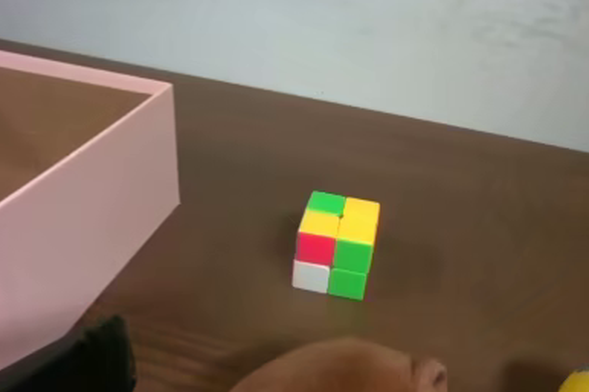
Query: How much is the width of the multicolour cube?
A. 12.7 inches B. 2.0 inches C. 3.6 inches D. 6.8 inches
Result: B
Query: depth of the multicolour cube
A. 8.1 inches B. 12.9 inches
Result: B
